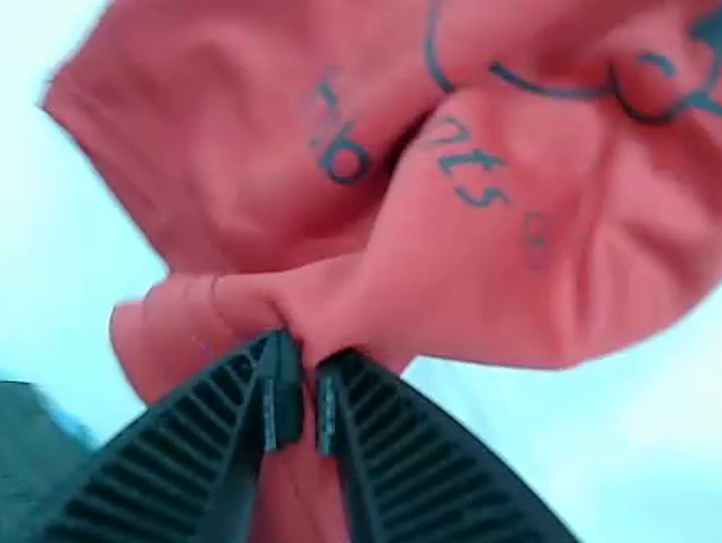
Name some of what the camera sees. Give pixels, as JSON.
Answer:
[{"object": "red shirt", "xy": [474, 152]}]

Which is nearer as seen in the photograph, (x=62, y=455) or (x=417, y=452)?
(x=417, y=452)

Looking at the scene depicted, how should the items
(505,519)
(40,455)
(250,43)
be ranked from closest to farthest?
(505,519) < (250,43) < (40,455)

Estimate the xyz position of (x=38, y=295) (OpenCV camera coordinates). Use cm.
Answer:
(-13.0, 1.0, 29.5)

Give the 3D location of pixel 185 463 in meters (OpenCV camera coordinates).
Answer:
(-0.023, 0.025, 0.098)

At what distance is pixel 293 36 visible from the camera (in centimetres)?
20.7

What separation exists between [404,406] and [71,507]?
4.8 cm

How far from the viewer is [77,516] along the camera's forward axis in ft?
0.288

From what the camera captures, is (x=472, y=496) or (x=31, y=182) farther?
(x=31, y=182)

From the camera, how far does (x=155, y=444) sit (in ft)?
0.333

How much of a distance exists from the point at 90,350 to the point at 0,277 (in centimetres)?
5.1

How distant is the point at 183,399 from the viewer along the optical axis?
110mm

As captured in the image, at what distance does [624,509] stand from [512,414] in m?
0.041

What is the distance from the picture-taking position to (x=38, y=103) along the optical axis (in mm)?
275

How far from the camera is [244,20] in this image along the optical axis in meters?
0.209

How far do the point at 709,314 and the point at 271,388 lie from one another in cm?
13.8

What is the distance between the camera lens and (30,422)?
281 mm

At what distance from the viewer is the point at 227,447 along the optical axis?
4.00 inches
